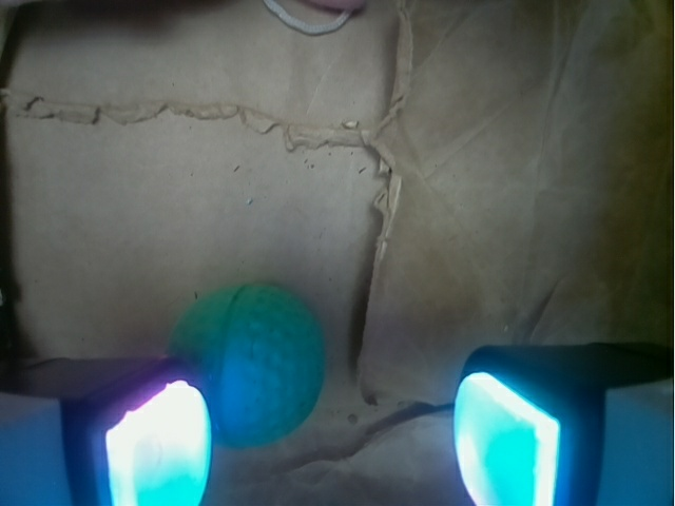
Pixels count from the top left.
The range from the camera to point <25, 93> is 8.3 centimetres.
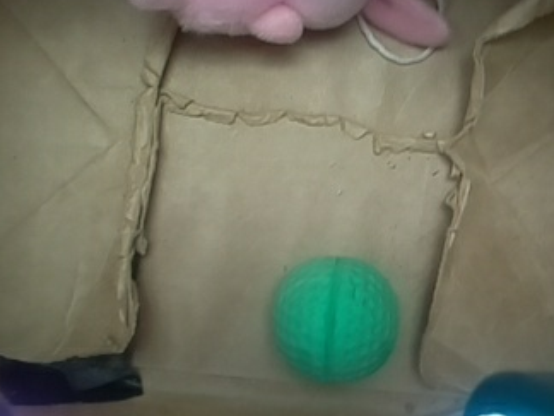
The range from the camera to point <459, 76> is 20.4 centimetres.
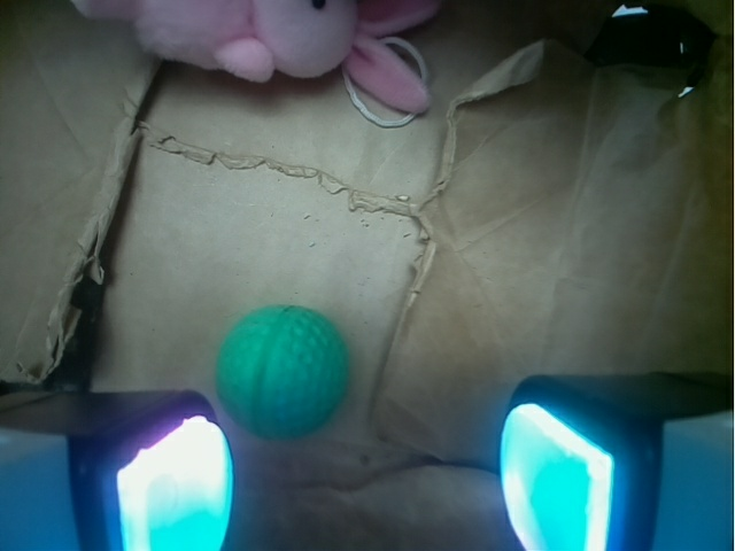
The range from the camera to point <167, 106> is 13.0 centimetres.
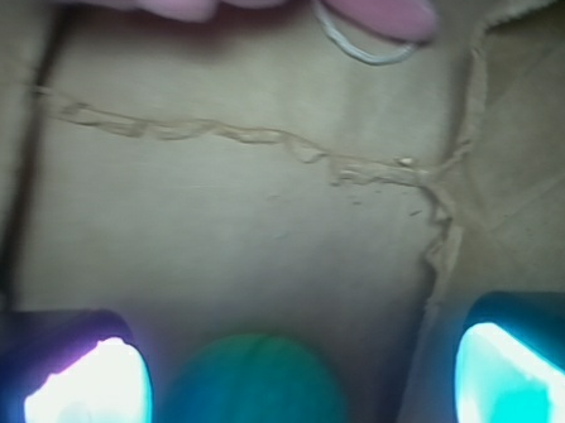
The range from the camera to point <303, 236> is 10.8 centimetres.
